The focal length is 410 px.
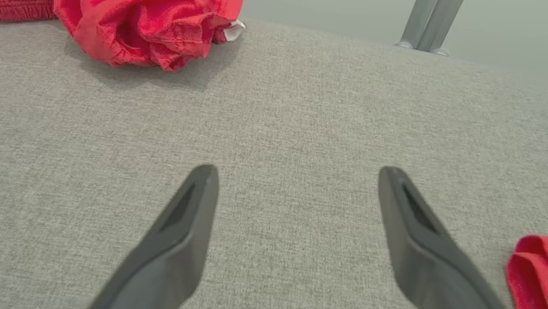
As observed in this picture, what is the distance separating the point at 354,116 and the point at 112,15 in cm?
17.5

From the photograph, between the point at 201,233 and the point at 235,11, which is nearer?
the point at 201,233

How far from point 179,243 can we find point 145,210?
13.9 centimetres

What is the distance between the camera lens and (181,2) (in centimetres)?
27.4

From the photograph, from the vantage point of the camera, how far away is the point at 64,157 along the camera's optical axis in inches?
9.16

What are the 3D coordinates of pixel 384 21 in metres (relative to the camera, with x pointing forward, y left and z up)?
(0.692, -0.192, 0.229)

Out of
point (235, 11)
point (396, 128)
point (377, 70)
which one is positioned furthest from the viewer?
point (377, 70)

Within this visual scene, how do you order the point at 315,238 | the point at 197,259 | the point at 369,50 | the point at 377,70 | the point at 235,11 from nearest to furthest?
1. the point at 197,259
2. the point at 315,238
3. the point at 235,11
4. the point at 377,70
5. the point at 369,50

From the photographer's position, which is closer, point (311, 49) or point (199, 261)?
point (199, 261)

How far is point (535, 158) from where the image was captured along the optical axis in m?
0.290

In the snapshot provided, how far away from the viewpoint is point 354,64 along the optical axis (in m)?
0.361

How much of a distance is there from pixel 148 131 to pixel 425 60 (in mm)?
283

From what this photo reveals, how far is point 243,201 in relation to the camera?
0.225m

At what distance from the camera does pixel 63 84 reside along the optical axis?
279mm

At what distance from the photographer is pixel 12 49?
30.7cm

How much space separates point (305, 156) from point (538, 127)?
0.210 m

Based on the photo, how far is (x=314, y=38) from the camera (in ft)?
1.296

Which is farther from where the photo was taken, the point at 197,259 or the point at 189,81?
the point at 189,81

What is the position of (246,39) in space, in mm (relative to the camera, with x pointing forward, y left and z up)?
(362, 24, 103)

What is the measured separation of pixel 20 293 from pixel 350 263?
0.154 m

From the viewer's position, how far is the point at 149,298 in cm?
7.3

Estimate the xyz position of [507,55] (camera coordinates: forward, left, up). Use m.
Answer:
(0.705, -0.419, 0.178)

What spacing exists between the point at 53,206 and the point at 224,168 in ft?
0.301
